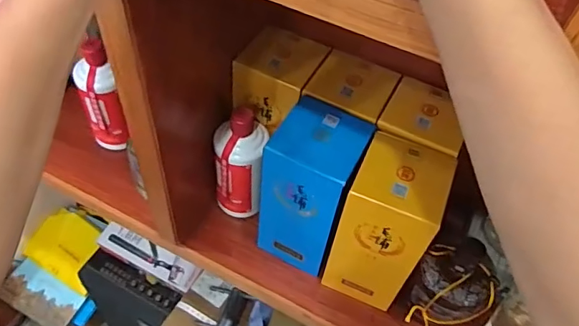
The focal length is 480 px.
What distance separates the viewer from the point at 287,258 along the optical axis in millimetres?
684

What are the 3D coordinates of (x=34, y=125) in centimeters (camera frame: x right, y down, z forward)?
(-15.2, -2.2, 28.3)

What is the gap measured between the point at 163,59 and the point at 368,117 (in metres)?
0.257

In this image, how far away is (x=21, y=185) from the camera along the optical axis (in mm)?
290

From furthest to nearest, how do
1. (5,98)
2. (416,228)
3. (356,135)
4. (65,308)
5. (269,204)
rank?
(65,308), (269,204), (356,135), (416,228), (5,98)

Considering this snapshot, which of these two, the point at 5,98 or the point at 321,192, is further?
the point at 321,192

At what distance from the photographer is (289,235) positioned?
64.1 centimetres

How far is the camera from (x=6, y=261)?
30.2 centimetres

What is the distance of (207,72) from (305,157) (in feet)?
0.627

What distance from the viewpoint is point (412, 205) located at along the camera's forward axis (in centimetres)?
49.5

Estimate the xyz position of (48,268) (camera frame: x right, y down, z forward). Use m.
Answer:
(-0.796, 0.348, 1.560)

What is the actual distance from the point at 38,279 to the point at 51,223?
7.36 inches

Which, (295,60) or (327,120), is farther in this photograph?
(295,60)

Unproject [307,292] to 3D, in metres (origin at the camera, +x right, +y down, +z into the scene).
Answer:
(0.026, 0.185, 0.676)

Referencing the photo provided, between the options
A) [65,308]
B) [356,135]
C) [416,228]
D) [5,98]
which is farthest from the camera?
[65,308]

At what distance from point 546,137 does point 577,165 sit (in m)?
0.017

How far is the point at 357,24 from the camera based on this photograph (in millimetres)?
291

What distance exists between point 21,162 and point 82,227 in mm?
1452

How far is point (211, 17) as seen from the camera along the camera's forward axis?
573mm

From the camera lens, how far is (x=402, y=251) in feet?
1.755

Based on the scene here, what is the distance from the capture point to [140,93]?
0.458 m

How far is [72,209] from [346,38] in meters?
1.350
